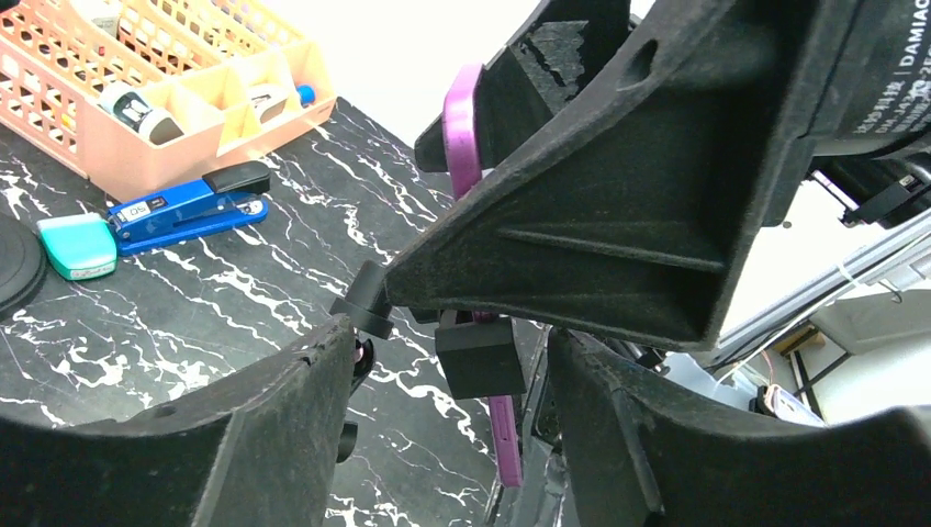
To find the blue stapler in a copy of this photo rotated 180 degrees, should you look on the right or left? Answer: right
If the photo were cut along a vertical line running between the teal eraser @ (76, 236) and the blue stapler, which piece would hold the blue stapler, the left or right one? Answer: right
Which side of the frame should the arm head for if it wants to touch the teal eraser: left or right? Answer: left
